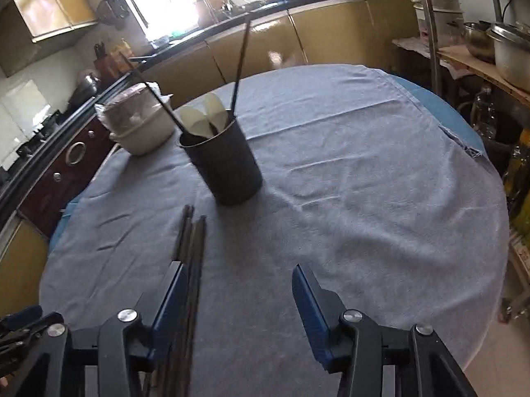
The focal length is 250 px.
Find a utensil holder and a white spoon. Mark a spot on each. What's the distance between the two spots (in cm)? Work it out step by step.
Utensil holder: at (224, 162), depth: about 29.5 cm
White spoon: at (215, 112), depth: about 31.0 cm
Gap in the image plane: about 7.0 cm
Depth gap = 31.0 - 29.5 = 1.5 cm
Total distance = sqrt(gap in the image plane^2 + depth gap^2) = sqrt(7.0^2 + 1.5^2) = 7.2 cm
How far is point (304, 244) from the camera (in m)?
0.25
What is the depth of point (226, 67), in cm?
113.1
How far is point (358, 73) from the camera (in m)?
0.47
